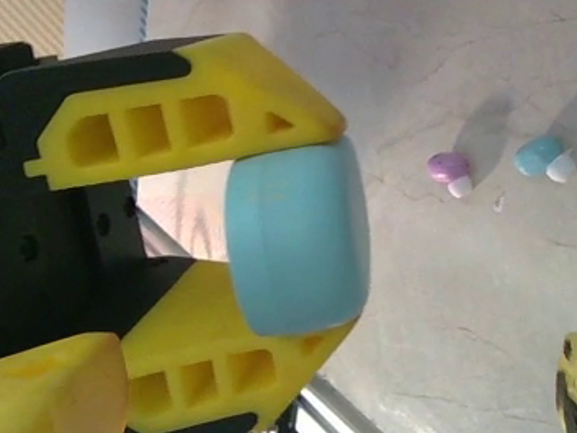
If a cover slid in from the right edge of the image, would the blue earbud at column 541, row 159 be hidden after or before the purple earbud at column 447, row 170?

Before

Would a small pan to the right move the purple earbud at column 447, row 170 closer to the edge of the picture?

No

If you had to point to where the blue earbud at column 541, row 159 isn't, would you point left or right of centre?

Left

